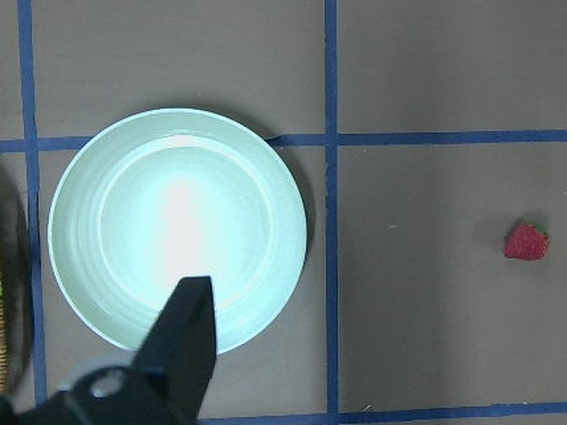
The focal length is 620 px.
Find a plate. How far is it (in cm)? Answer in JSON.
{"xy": [175, 193], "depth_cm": 49.7}
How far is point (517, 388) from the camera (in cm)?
53.3
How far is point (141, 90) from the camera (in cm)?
49.5
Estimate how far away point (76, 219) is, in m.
0.484
